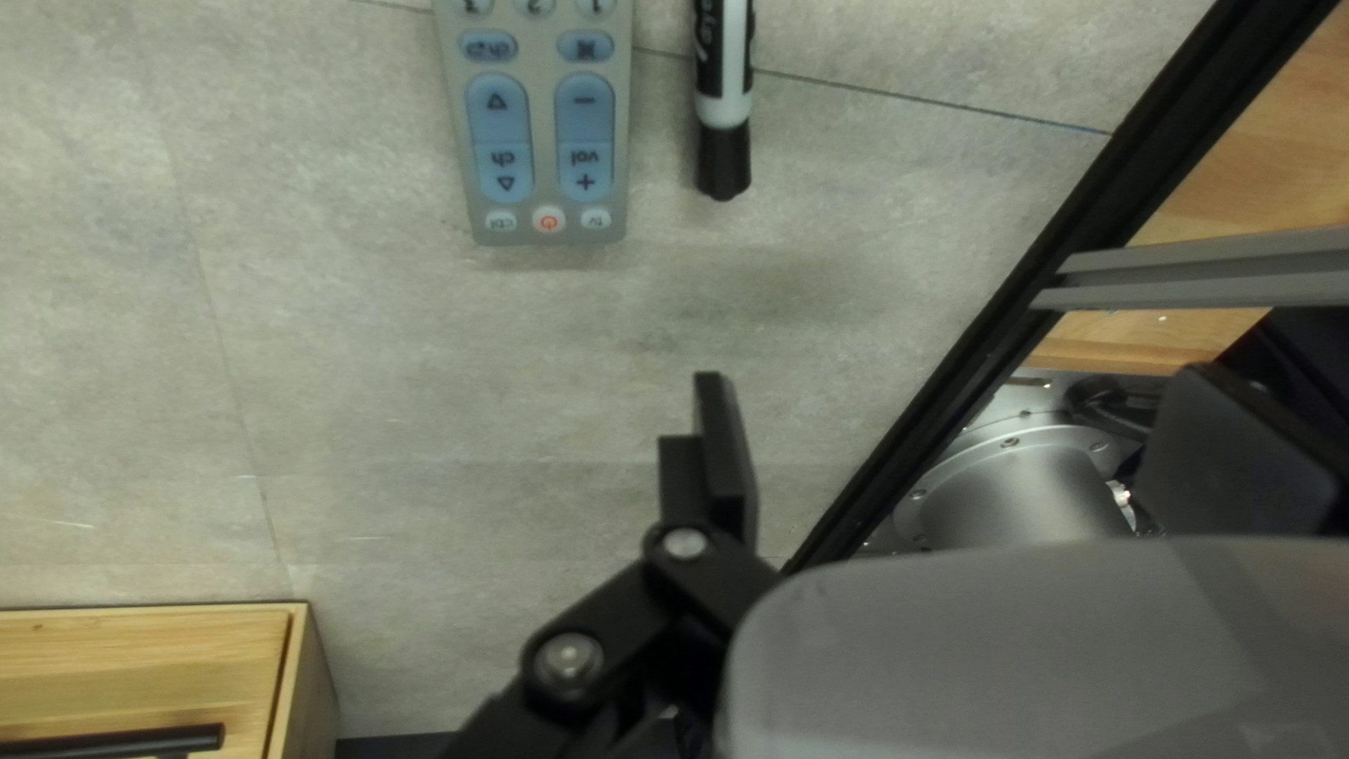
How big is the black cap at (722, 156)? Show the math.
True span ~ 2.2 cm
Edges: (722, 129), (724, 200)
Apparent span = sqrt((724 - 722)**2 + (200 - 129)**2) = 71 px
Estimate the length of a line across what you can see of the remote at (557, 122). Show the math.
True span ~ 4.6 cm
Edges: (454, 122), (628, 122)
Apparent span = 628 - 454 = 174 px
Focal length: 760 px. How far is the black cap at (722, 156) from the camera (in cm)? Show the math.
Depth = focal length * true span / apparent span = 760 * 2.2 / 71 = 23.5 cm
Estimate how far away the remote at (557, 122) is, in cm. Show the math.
Depth = focal length * true span / apparent span = 760 * 4.6 / 174 = 20.1 cm
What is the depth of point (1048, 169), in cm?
26.2
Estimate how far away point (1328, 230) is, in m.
0.20
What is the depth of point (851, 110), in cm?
23.5
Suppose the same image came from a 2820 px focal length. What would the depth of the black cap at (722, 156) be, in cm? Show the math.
Depth = focal length * true span / apparent span = 2820 * 2.2 / 71 = 87.4 cm
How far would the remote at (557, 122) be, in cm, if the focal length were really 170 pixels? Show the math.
Depth = focal length * true span / apparent span = 170 * 4.6 / 174 = 4.5 cm
